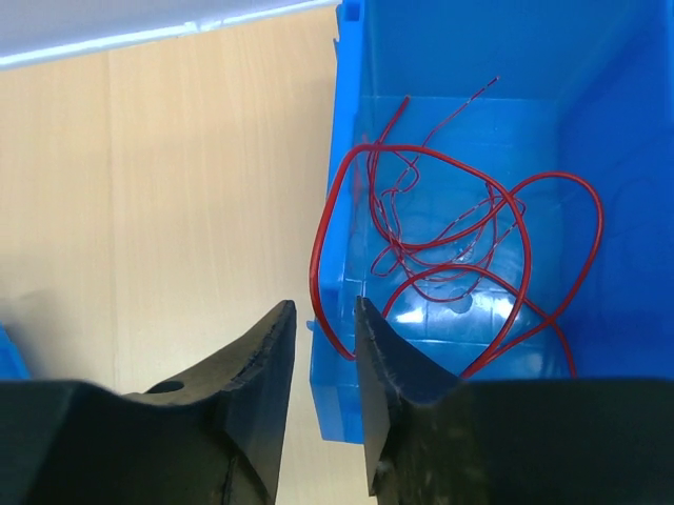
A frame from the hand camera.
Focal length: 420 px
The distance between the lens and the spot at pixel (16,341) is 294 millimeters.
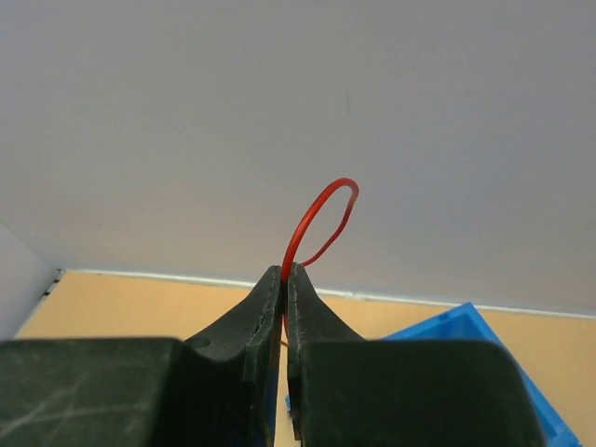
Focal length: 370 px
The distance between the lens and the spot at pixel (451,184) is 381 millimeters.
